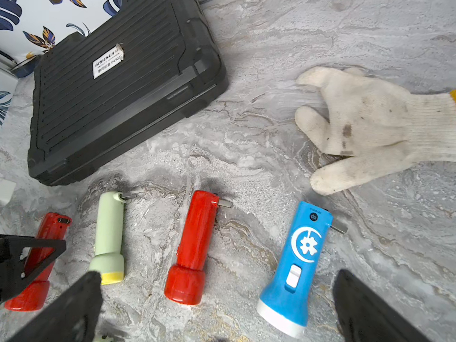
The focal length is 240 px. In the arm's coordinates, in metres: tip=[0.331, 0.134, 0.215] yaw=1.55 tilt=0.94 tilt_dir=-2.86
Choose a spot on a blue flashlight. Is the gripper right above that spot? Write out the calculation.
Blue flashlight: pixel (283, 301)
Where the gripper would land: (282, 272)
Offset right in the image ~ -0.001 m
Offset up in the image ~ -0.025 m
Image right, in the arm's axes = (cos(yaw), sin(yaw)) = (cos(1.55), sin(1.55)) = (0.021, 1.000)
Image up, in the arm's axes = (-sin(yaw), cos(yaw)) = (-1.000, 0.021)
Move = offset right * image right + offset up * image up = -0.001 * (0.021, 1.000) + (-0.025) * (-1.000, 0.021) = (0.025, -0.002) m
Target = tip + move = (0.331, 0.134) + (0.025, -0.002) = (0.356, 0.132) m
Length of the move = sqrt(0.025**2 + (-0.002)**2) = 0.025 m
Lined up (within 0.02 m)? 0.025 >= 0.02, so no
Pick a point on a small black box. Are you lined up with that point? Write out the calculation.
Small black box: pixel (122, 81)
Where the gripper would land: (282, 272)
Offset right in the image ~ -0.219 m
Offset up in the image ~ 0.252 m
Image right, in the arm's axes = (cos(yaw), sin(yaw)) = (cos(1.55), sin(1.55)) = (0.021, 1.000)
Image up, in the arm's axes = (-sin(yaw), cos(yaw)) = (-1.000, 0.021)
Move = offset right * image right + offset up * image up = -0.219 * (0.021, 1.000) + 0.252 * (-1.000, 0.021) = (-0.257, -0.214) m
Target = tip + move = (0.331, 0.134) + (-0.257, -0.214) = (0.074, -0.080) m
Length of the move = sqrt((-0.257)**2 + (-0.214)**2) = 0.334 m
Lined up (within 0.02 m)? 0.334 >= 0.02, so no
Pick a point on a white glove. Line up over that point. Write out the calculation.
White glove: pixel (393, 128)
Where the gripper would land: (282, 272)
Offset right in the image ~ 0.132 m
Offset up in the image ~ 0.136 m
Image right, in the arm's axes = (cos(yaw), sin(yaw)) = (cos(1.55), sin(1.55)) = (0.021, 1.000)
Image up, in the arm's axes = (-sin(yaw), cos(yaw)) = (-1.000, 0.021)
Move = offset right * image right + offset up * image up = 0.132 * (0.021, 1.000) + 0.136 * (-1.000, 0.021) = (-0.133, 0.135) m
Target = tip + move = (0.331, 0.134) + (-0.133, 0.135) = (0.198, 0.269) m
Length of the move = sqrt((-0.133)**2 + 0.135**2) = 0.190 m
Lined up before moving (within 0.02 m)? 0.190 >= 0.02, so no
